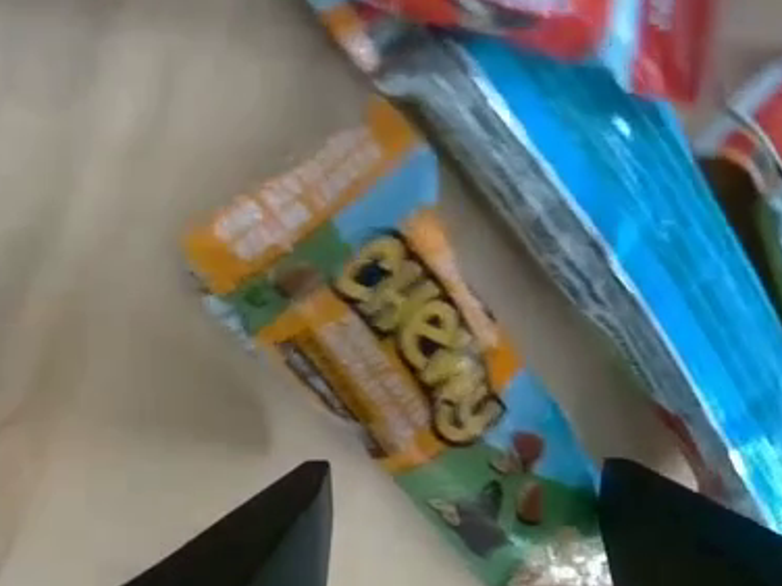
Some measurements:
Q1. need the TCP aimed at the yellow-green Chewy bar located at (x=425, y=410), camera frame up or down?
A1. To line up on the yellow-green Chewy bar located at (x=425, y=410), the camera view shows the gripper should go up.

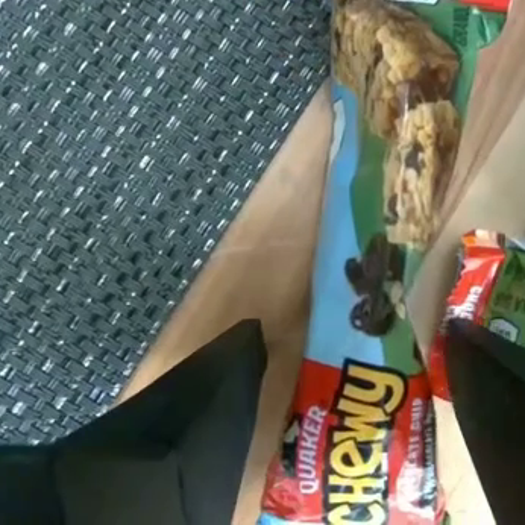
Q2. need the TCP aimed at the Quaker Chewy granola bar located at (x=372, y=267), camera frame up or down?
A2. To line up on the Quaker Chewy granola bar located at (x=372, y=267), the camera view shows the gripper should go up.

